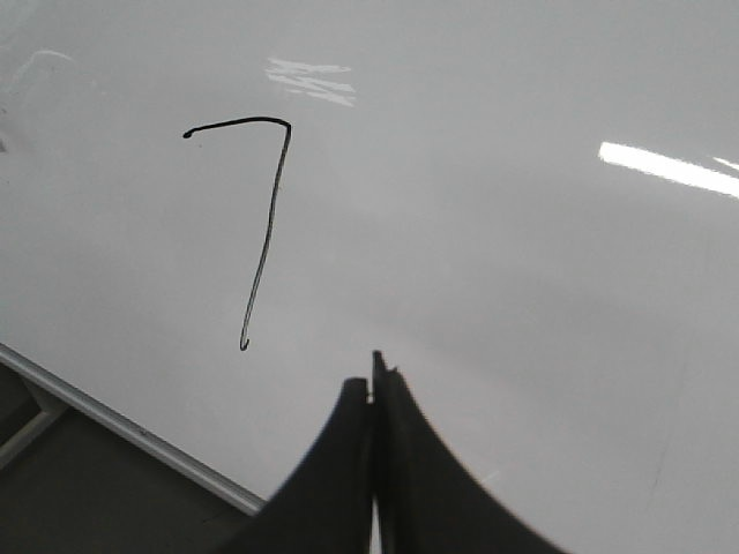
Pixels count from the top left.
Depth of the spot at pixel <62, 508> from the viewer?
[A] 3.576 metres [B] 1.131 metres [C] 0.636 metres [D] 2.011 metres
B

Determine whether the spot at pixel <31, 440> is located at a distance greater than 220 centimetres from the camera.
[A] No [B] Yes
A

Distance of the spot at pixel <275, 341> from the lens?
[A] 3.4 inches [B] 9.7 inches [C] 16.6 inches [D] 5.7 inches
C

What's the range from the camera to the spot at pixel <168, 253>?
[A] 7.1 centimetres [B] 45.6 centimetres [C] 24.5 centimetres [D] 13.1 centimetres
B

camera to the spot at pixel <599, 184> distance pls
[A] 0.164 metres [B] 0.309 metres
B

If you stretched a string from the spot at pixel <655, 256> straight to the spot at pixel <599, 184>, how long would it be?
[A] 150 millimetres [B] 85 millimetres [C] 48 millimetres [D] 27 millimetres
C

